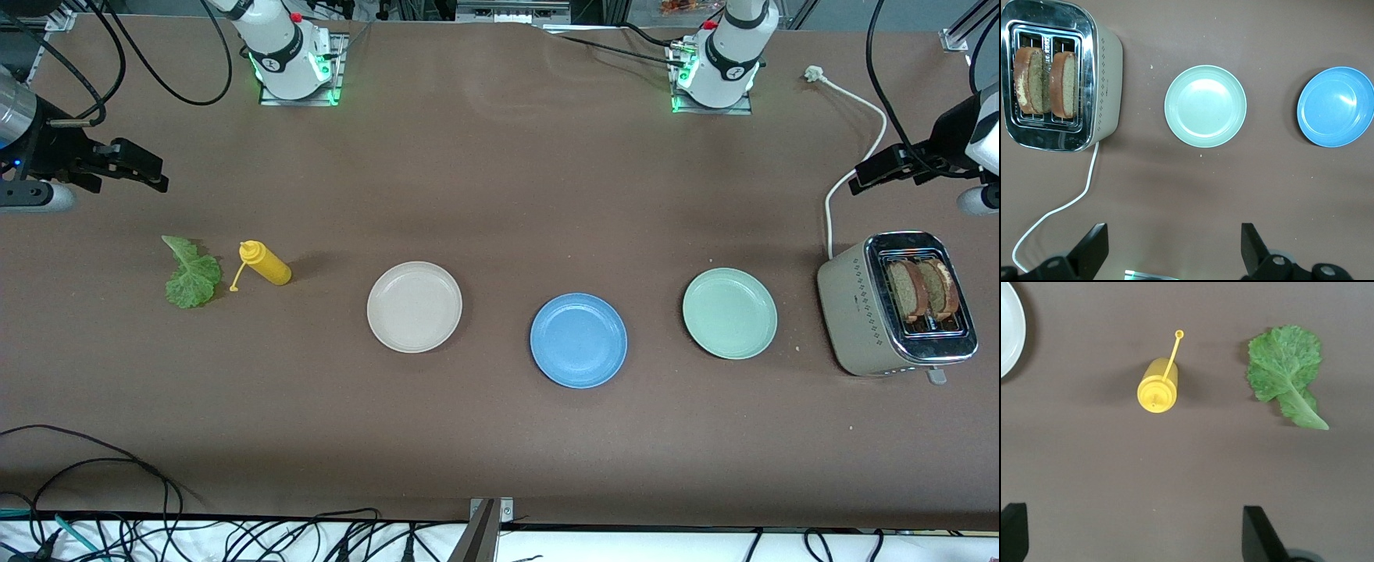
Up or down from the gripper's aim in the wrist cam: how far to the green lettuce leaf located at <1285, 370>? Report lengths in cm. -> 3.0 cm up
What's the approach distance from the fingertips to the green lettuce leaf located at <1285, 370>? Report lengths in cm. -> about 38.5 cm
Left or right: where is the green lettuce leaf located at <1285, 370> relative to the jaws? -> right
